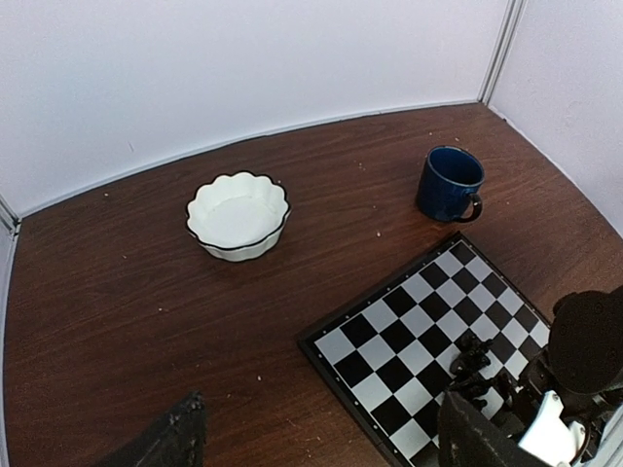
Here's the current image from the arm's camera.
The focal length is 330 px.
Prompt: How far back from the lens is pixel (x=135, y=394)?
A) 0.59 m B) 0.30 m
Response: B) 0.30 m

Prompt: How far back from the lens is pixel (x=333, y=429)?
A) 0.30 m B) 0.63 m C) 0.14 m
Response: A) 0.30 m

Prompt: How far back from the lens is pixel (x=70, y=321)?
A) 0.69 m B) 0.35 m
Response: B) 0.35 m

